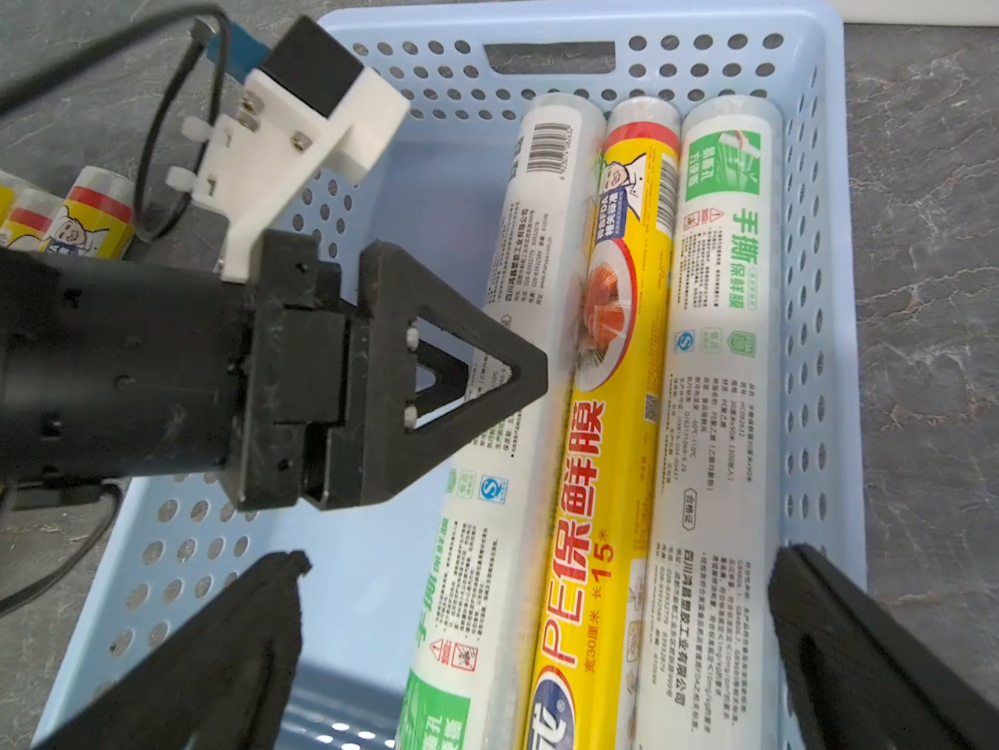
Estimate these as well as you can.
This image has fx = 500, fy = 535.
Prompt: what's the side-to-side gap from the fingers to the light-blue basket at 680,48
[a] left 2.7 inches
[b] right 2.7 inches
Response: b

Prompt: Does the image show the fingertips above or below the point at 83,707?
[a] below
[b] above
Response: b

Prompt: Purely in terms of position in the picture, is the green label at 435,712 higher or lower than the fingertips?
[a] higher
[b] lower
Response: b

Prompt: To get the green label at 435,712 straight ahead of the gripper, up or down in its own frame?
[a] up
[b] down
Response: b

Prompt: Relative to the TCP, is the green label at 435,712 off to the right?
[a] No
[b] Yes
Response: a

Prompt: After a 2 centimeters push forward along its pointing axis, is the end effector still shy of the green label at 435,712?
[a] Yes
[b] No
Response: a

